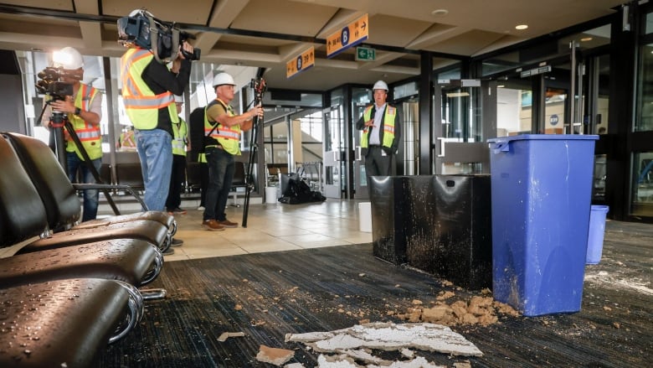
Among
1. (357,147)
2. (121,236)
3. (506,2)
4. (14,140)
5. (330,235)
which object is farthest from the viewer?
(357,147)

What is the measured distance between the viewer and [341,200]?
8266mm

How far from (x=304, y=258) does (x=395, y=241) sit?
0.63 m

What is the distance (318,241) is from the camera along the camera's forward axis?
3.38 meters

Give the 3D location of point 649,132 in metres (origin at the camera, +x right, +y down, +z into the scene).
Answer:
(3.51, -0.56, 4.40)

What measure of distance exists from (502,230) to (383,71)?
20.9 ft

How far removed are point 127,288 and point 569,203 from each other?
5.15 feet

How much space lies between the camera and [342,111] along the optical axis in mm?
9008

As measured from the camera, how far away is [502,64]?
6367mm

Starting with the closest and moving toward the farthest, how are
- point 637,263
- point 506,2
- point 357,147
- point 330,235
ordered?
point 637,263
point 330,235
point 506,2
point 357,147

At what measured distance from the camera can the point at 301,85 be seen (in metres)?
8.76

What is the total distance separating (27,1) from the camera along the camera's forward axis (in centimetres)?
447

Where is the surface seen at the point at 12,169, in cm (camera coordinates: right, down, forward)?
(-102, -5, 131)

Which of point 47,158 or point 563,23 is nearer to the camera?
point 47,158

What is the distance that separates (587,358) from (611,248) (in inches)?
85.5

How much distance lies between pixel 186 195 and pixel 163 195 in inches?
186

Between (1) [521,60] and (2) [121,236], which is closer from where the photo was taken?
(2) [121,236]

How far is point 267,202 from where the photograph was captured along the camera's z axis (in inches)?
310

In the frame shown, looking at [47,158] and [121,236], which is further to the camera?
[47,158]

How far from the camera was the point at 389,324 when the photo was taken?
1.49 m

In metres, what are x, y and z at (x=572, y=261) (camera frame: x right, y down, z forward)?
(0.98, 0.31, 1.62)

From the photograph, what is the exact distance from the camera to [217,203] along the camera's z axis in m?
4.07

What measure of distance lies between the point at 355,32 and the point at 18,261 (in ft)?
15.3
